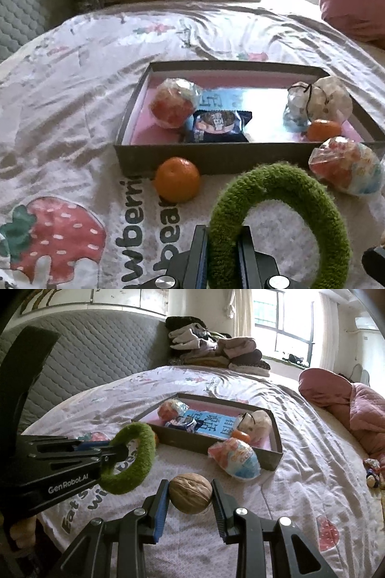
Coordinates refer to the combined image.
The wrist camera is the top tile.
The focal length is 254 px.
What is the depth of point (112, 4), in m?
1.017
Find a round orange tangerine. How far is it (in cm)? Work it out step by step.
Pixel: (176, 179)
Edges: (154, 180), (200, 180)
Size in the image = 200 - 154 = 46 px
Real size ≈ 4.0 cm
Distance from the camera = focal length × real size / size in the image = 254 × 4.0 / 46 = 22.1 cm
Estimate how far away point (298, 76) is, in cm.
42.0
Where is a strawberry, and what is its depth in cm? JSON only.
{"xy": [58, 235], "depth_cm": 17.5}
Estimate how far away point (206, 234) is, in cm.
11.3
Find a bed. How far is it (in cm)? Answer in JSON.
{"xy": [73, 115], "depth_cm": 30.4}
